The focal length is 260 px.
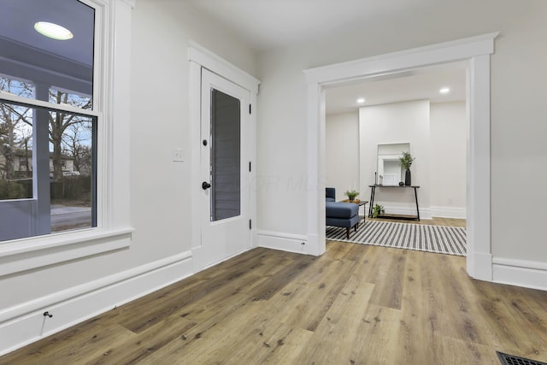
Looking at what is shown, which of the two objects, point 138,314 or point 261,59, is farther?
point 261,59

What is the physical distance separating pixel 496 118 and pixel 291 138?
6.67ft

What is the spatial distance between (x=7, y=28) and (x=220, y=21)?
188 centimetres

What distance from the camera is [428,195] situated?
234 inches

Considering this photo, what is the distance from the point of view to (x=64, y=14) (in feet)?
5.64

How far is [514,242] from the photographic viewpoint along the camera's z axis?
230 cm

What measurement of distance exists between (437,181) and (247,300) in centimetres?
592

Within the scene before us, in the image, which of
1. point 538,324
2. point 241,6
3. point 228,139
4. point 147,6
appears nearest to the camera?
point 538,324

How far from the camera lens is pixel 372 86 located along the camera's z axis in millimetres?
5008

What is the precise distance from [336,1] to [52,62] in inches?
95.1

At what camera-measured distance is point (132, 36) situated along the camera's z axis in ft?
6.61

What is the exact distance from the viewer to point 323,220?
10.7 ft

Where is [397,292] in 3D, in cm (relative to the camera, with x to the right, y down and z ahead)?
(103, 92, 214)

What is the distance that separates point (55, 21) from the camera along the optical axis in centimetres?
168

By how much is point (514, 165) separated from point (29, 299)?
12.3ft

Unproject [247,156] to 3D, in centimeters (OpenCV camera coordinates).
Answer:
(-34, -33, 337)

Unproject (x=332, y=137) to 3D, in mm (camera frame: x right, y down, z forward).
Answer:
(1627, -1259, 7168)

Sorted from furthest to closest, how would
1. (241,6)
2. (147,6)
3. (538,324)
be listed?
(241,6) → (147,6) → (538,324)

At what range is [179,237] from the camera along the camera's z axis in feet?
7.93

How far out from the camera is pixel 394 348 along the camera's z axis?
144cm

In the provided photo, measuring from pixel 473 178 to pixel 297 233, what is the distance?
1921 millimetres

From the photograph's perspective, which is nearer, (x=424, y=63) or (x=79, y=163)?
(x=79, y=163)

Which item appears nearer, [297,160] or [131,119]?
[131,119]
